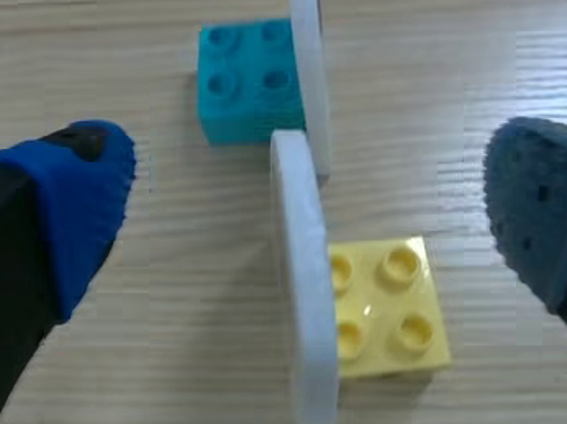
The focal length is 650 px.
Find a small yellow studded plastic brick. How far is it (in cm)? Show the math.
Pixel: (387, 305)
Opposite edges: (383, 241), (395, 371)
Apparent size = √((395 - 383)² + (371 - 241)²) = 131 px
Actual size ≈ 3.3 cm
Distance = focal length × actual size / apparent size = 650 × 3.3 / 131 = 16.4 cm
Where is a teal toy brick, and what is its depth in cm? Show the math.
Pixel: (248, 89)
Opposite edges: (242, 24), (254, 143)
Apparent size = √((254 - 242)² + (143 - 24)²) = 120 px
Actual size ≈ 3.7 cm
Distance = focal length × actual size / apparent size = 650 × 3.7 / 120 = 20.0 cm
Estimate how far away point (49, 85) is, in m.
0.23
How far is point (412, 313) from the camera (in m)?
0.17
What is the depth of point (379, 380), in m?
0.17
